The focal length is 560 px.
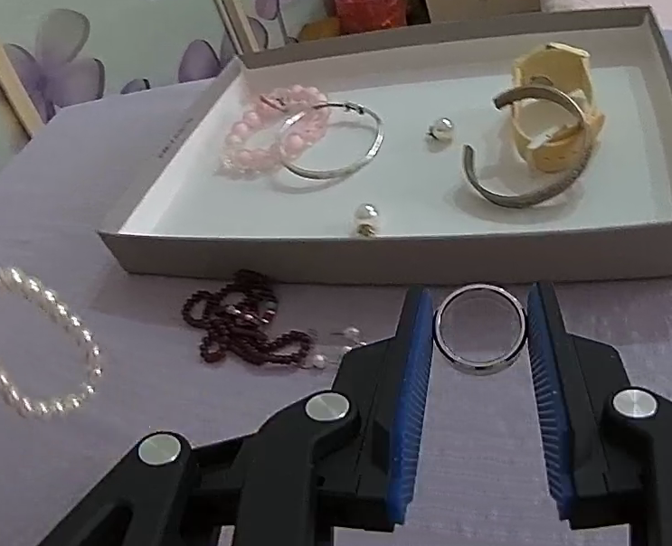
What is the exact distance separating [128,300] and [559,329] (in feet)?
0.93

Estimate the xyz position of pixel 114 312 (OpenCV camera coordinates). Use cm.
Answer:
(-13.6, 2.9, 32.3)

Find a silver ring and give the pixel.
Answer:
[480, 330]

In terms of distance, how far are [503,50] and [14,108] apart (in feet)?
2.96

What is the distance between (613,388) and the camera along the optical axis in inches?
3.23

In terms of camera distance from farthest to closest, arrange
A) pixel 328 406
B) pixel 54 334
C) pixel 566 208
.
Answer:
pixel 54 334 > pixel 566 208 > pixel 328 406

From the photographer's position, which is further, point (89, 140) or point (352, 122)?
point (89, 140)

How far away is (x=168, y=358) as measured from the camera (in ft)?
0.93

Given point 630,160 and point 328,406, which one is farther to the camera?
point 630,160

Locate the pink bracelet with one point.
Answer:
[270, 129]

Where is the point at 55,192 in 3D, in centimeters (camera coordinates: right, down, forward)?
(-26.4, -5.9, 46.9)

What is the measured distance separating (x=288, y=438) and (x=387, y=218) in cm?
22.2

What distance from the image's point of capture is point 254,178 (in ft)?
1.18

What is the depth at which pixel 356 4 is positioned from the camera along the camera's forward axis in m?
1.78

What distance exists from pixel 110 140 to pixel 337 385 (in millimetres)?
478

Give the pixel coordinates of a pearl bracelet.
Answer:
(40, 351)

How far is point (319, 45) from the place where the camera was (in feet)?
1.32

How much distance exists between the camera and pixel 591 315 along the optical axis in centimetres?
21.0

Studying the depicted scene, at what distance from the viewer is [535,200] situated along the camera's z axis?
0.834 ft

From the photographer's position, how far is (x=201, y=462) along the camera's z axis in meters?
0.08
